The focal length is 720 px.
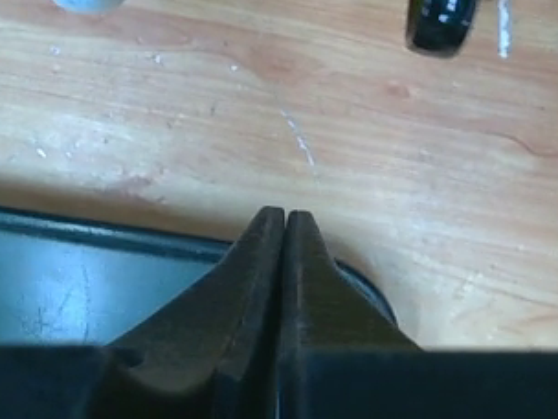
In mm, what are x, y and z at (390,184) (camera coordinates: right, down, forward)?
(43, -10, 277)

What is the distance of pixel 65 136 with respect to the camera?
0.920 ft

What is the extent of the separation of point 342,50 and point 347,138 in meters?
0.034

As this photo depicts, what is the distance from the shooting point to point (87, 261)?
0.289 metres

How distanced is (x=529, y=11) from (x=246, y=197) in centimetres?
13.0

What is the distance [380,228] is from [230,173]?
63 mm

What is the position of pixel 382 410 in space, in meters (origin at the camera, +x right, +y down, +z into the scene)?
(0.005, 0.009, 0.033)

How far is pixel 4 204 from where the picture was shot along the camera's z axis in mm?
288

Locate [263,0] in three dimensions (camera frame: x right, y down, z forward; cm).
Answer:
(-0.6, -7.9, 26.4)

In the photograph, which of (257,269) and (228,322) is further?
(257,269)

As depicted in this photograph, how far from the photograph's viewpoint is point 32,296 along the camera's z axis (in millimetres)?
294

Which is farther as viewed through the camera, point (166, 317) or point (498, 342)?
point (498, 342)

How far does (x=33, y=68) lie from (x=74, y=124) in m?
0.026

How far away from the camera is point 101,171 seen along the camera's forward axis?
11.13 inches

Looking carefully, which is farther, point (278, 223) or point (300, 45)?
point (300, 45)

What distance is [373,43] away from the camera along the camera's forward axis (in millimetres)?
266

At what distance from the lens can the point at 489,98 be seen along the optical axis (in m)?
0.268

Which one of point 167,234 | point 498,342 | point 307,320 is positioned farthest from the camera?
point 498,342

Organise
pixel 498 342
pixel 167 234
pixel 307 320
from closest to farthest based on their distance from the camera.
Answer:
pixel 307 320, pixel 167 234, pixel 498 342

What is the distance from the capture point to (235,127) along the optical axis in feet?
0.905

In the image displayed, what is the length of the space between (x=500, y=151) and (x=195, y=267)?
0.417 feet

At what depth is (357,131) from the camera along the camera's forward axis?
0.274m

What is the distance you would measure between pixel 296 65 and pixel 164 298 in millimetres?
106
